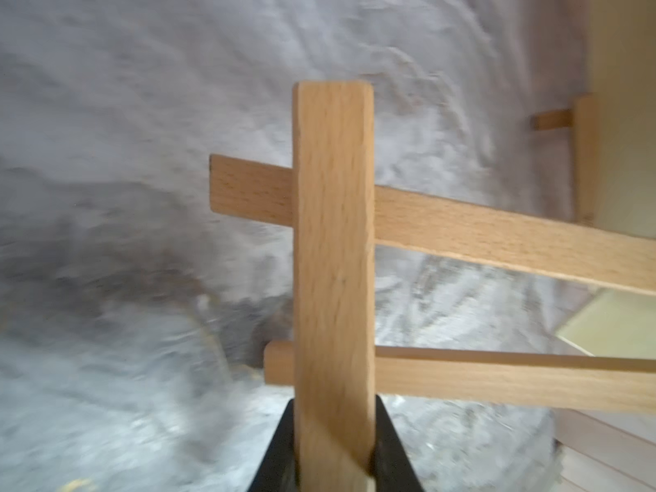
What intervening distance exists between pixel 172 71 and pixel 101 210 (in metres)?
0.06

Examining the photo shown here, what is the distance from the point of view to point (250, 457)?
15.2 cm

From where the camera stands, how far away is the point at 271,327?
154 mm

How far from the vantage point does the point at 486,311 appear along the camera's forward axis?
30.2 cm

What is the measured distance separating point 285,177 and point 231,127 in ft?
0.23

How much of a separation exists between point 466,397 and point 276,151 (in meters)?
0.14

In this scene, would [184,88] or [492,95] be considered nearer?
[184,88]

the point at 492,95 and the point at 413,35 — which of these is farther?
the point at 492,95

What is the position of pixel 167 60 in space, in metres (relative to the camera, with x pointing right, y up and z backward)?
(-0.067, 0.072, -0.119)

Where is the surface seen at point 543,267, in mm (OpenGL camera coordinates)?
(74, -7, -92)

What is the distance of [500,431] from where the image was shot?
0.36 m

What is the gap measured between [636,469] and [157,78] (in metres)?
0.86

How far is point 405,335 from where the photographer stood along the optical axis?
0.22m

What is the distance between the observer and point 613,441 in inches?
19.87

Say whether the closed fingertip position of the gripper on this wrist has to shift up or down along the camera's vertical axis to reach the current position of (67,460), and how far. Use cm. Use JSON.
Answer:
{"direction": "down", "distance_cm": 2.6}

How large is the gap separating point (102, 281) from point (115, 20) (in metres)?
0.09

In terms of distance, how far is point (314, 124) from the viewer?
0.07 m

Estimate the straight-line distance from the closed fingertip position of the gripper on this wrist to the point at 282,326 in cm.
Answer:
7.0

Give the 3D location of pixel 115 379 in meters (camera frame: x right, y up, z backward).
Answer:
(-0.088, -0.052, -0.116)

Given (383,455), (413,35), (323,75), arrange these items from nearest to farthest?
(383,455) → (323,75) → (413,35)

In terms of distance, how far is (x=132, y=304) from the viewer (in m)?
0.12

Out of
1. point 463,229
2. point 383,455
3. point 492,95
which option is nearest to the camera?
point 383,455

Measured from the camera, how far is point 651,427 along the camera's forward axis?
0.47 m

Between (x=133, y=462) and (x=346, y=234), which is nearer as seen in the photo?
(x=346, y=234)

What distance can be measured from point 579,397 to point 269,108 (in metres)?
0.18

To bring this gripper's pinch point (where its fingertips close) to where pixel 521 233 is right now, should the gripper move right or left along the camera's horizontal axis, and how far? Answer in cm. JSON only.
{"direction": "right", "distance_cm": 6.2}

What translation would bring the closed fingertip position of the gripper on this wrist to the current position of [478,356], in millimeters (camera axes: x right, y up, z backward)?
(57, 10, -14)
